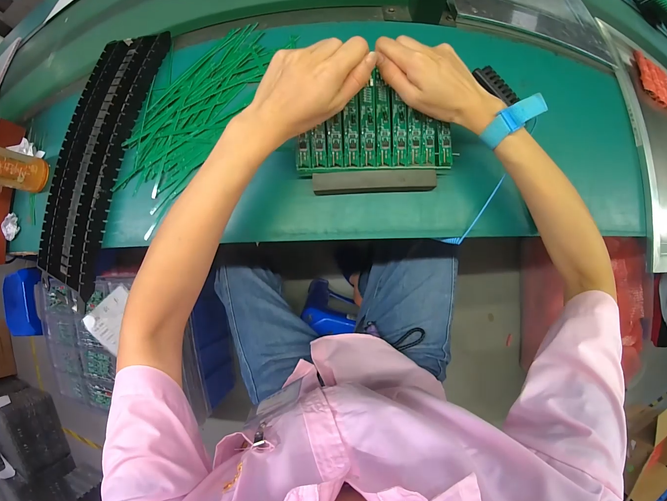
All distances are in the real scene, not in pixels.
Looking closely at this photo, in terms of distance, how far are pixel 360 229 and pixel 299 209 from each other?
0.071 meters

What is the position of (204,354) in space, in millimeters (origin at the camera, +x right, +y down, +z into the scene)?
(-346, 281, 729)

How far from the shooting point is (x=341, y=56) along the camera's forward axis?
212mm

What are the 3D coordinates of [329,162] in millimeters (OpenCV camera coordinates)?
(-4, -91, 304)

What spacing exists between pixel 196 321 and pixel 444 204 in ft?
2.167

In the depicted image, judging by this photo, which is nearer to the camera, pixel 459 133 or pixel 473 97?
pixel 473 97

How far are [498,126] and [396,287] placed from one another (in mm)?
363

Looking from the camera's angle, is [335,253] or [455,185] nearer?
[455,185]

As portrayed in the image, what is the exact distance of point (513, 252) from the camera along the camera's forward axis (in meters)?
0.971

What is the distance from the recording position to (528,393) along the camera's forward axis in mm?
206

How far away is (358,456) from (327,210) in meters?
0.253

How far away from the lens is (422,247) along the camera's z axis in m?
0.533

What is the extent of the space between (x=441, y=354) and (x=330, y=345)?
0.676ft

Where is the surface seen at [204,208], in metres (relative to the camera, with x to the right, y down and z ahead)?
(-0.105, -0.035, 0.230)

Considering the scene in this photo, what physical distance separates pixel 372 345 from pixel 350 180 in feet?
0.950

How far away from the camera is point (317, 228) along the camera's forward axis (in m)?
0.331

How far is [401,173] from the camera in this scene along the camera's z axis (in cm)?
30.5

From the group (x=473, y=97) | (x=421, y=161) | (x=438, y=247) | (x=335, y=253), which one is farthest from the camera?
(x=335, y=253)

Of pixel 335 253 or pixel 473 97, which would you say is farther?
pixel 335 253

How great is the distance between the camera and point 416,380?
0.417 metres

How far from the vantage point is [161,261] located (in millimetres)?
223

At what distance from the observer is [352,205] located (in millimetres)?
329

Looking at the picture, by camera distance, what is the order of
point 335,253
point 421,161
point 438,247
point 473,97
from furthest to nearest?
point 335,253
point 438,247
point 421,161
point 473,97
